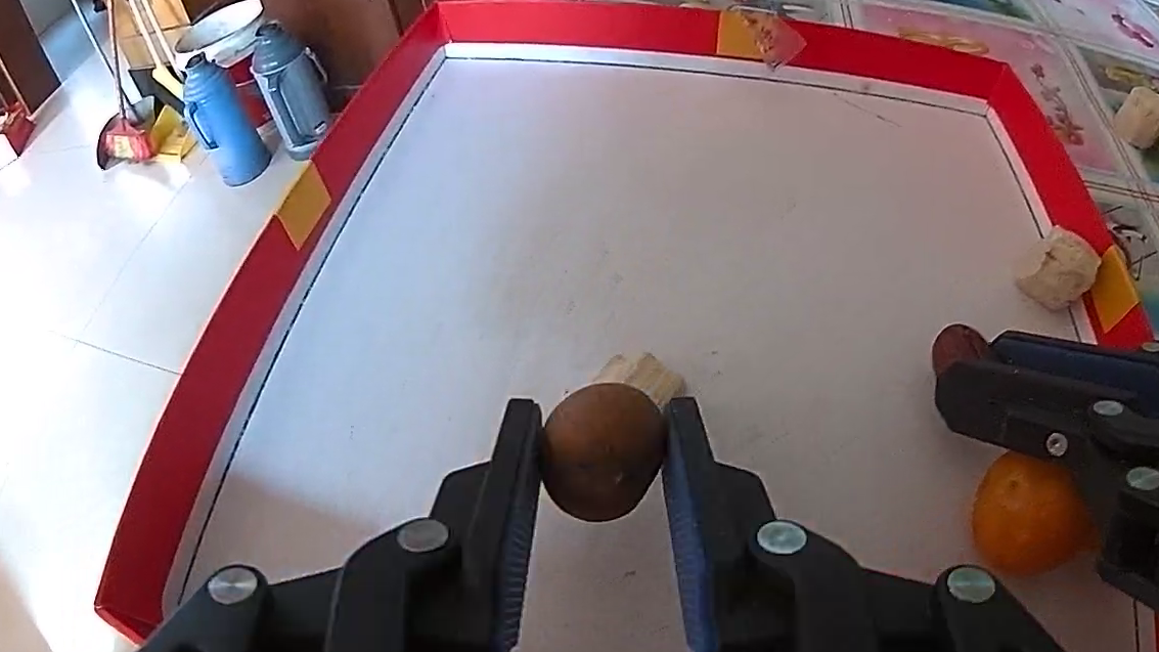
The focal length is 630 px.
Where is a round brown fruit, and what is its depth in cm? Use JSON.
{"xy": [602, 454], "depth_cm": 10.2}
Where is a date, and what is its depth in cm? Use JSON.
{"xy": [960, 350], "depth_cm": 13.4}
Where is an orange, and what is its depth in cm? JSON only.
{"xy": [1029, 514], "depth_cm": 9.9}
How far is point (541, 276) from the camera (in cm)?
17.5
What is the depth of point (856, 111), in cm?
22.6
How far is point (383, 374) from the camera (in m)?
0.155
